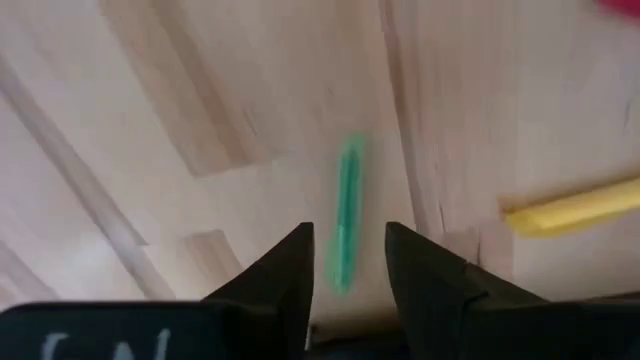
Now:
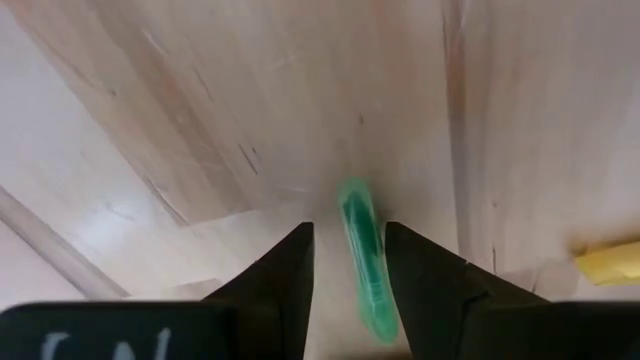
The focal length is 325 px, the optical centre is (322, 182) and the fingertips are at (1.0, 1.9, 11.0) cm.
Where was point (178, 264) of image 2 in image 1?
[190, 213]
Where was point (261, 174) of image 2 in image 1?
[259, 136]
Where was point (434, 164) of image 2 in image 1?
[387, 130]
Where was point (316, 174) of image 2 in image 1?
[301, 136]
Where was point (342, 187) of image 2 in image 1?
[320, 147]
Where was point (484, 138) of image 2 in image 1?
[421, 111]
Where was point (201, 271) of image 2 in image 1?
[208, 220]
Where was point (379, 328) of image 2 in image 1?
[336, 279]
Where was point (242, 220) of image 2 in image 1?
[244, 173]
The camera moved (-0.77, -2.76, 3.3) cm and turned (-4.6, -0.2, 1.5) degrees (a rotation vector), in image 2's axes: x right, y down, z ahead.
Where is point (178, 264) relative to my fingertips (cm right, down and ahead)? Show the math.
Match in image 1: (190, 213)
Lens distortion: small
With the camera's turn undone = (190, 213) rotated by (4.6, 0.2, -1.5) degrees = (192, 190)
Parallax in y = 190 - 264 = -74 px
Pixels from centre = 190 - 182 = 8 px
Depth = (focal length · move down - pixels from centre · move ahead) / parallax = (325 · (-2.76) - 8 · 3.3) / (-74) = (-897 - 26.4) / (-74) = -923.4 / (-74) = 12.5 cm
Right of the camera = (x - centre x) · depth / focal length = (178 - 322) · 12.5 / 325 = -5.5 cm
Down from the camera = (y - centre y) · depth / focal length = (264 - 182) · 12.5 / 325 = 3.2 cm
From the fingertips = (right, down, depth) - fingertips = (-5.5, 3.2, 12.5) - (1.0, 1.9, 11.0) = (-6.5, 1.3, 1.5) cm
Would closing now pinch that exact spot? no
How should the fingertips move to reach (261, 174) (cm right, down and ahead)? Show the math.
Match in image 1: (259, 136)
Lens distortion: small
With the camera's turn undone = (259, 136) rotated by (4.6, 0.2, -1.5) degrees = (258, 111)
Parallax in y = 111 - 174 = -63 px
Pixels from centre = 111 - 182 = -71 px
Depth = (focal length · move down - pixels from centre · move ahead) / parallax = (325 · (-2.76) - (-71) · 3.3) / (-63) = (-897 - (-234.3)) / (-63) = -662.7 / (-63) = 10.5 cm
Right of the camera = (x - centre x) · depth / focal length = (261 - 322) · 10.5 / 325 = -2.0 cm
Down from the camera = (y - centre y) · depth / focal length = (174 - 182) · 10.5 / 325 = -0.3 cm
From the fingertips = (right, down, depth) - fingertips = (-2.0, -0.3, 10.5) - (1.0, 1.9, 11.0) = (-3.0, -2.2, -0.5) cm
Would closing now pinch that exact spot? no
